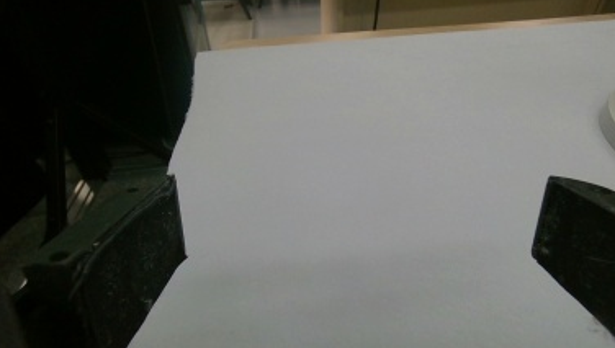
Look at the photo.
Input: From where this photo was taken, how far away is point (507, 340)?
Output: approximately 0.130 metres
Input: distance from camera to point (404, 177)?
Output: approximately 0.210 metres
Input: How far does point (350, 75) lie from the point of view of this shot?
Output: approximately 0.325 metres
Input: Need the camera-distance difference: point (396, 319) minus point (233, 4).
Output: approximately -3.184 metres
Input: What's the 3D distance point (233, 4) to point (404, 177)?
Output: approximately 3.565 metres
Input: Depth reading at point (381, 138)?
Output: approximately 0.244 metres
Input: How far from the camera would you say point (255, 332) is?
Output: approximately 0.139 metres
